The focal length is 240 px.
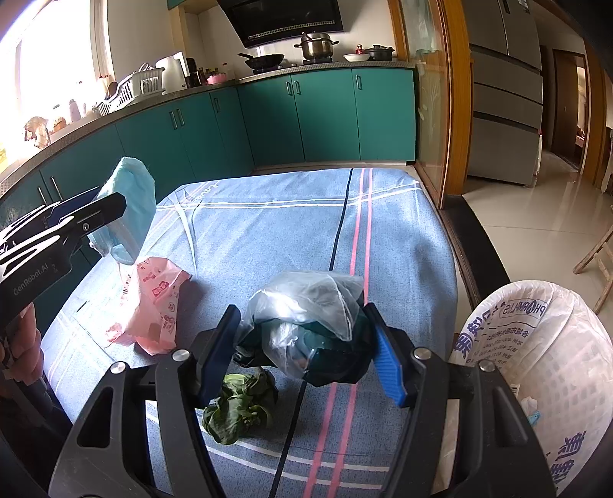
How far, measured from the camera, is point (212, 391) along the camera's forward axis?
0.068 m

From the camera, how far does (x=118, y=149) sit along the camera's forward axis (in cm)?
64.1

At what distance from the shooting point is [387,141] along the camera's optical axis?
59.57 inches

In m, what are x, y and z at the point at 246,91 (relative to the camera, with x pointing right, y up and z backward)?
(-0.421, 1.159, -1.423)

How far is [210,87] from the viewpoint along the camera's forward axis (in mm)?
1132

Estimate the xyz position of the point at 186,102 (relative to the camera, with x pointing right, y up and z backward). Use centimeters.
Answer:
(-63.0, 78.3, -97.5)

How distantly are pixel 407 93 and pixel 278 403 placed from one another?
1.753 m

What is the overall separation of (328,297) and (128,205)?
15.8cm

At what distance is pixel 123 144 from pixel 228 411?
1.006m

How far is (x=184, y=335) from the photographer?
0.191 m

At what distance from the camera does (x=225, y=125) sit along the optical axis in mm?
1364

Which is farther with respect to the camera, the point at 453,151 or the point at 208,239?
the point at 453,151

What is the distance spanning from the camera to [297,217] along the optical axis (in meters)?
0.316

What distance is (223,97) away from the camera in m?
1.282

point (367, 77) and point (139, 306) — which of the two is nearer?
point (139, 306)

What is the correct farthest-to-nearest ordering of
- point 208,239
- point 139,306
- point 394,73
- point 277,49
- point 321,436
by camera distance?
1. point 277,49
2. point 394,73
3. point 208,239
4. point 139,306
5. point 321,436

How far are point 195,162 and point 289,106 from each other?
2.638 feet

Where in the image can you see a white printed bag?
(544,368)
